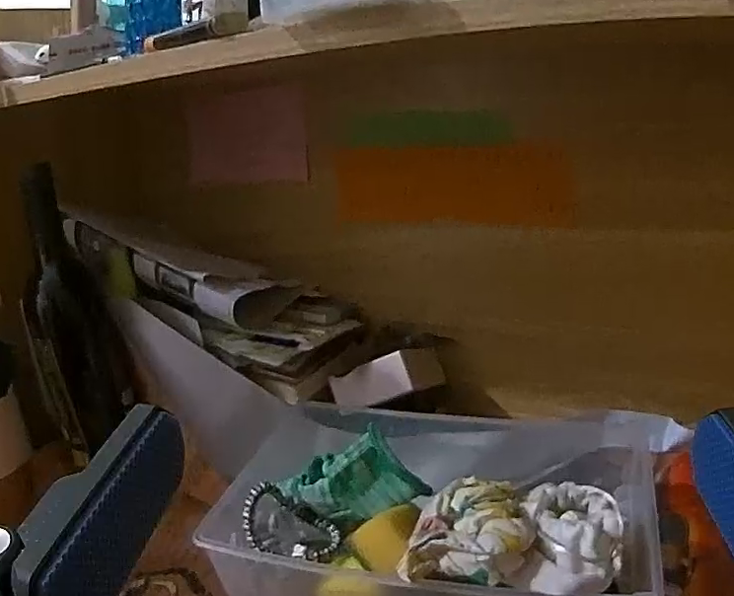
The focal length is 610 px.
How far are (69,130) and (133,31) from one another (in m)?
0.247

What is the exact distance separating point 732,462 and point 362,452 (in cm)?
29.7

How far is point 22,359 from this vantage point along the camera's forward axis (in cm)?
51.2

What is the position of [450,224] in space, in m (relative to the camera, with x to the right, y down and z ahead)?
(0.068, -0.060, 0.496)

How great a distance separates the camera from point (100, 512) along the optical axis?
8.6cm

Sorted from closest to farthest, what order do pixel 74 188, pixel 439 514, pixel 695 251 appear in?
1. pixel 439 514
2. pixel 695 251
3. pixel 74 188

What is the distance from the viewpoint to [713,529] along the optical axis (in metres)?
0.370

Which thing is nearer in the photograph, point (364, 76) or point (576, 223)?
point (576, 223)

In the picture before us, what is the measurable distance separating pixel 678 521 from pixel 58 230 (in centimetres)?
52.0

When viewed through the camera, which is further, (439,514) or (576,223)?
(576,223)

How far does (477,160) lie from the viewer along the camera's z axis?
467 mm

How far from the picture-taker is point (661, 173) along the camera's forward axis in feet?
1.307

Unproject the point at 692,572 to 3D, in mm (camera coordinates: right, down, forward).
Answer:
(208, 189, 334)

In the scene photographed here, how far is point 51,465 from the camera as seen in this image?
1.603 feet

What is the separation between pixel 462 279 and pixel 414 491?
0.201 metres

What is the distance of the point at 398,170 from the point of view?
504 mm

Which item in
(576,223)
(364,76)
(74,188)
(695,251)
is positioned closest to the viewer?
(695,251)

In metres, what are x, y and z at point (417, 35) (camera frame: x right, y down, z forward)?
(0.019, -0.108, 0.235)

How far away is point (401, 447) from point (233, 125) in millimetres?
342

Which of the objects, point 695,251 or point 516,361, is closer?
point 695,251

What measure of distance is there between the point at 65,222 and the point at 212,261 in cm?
16.4

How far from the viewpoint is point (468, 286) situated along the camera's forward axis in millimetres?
507

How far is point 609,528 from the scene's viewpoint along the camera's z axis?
27.7 centimetres
